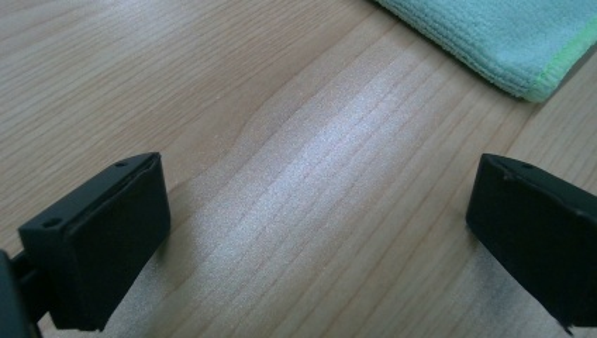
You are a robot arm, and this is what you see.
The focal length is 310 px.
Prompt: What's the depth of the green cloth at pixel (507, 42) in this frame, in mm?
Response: 115 millimetres

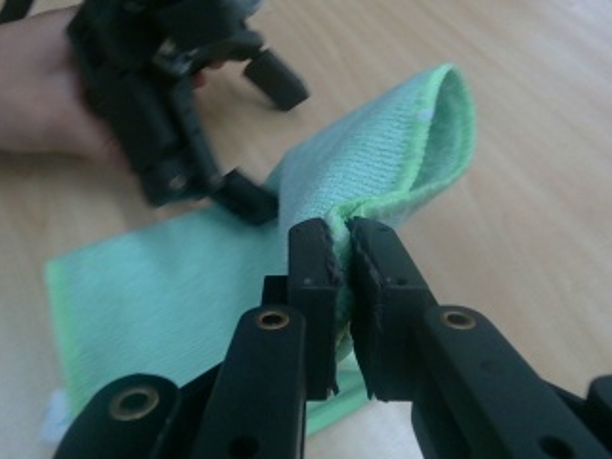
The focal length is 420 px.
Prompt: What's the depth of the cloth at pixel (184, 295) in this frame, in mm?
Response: 213 millimetres

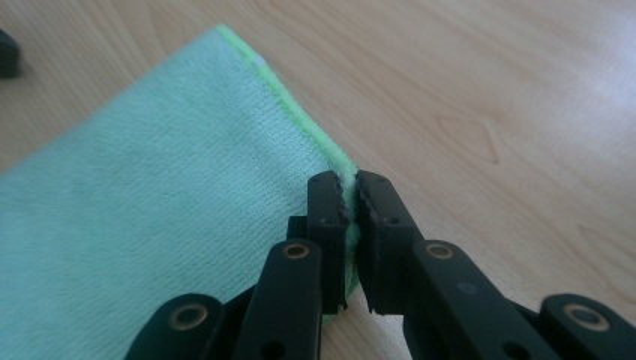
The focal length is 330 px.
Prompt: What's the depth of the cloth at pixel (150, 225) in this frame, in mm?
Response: 102 millimetres

